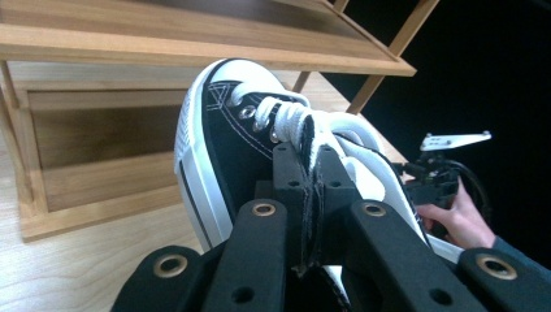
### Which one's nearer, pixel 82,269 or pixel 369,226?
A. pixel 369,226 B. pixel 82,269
A. pixel 369,226

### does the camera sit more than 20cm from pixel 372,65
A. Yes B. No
A. Yes

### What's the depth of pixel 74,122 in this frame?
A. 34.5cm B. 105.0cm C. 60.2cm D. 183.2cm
A. 34.5cm

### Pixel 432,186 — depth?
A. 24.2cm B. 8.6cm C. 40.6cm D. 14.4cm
C. 40.6cm

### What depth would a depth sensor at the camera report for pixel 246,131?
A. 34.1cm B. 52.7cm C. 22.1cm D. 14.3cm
D. 14.3cm

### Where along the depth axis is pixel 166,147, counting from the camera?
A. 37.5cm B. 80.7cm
A. 37.5cm

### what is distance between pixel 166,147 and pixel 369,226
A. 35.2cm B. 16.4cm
A. 35.2cm

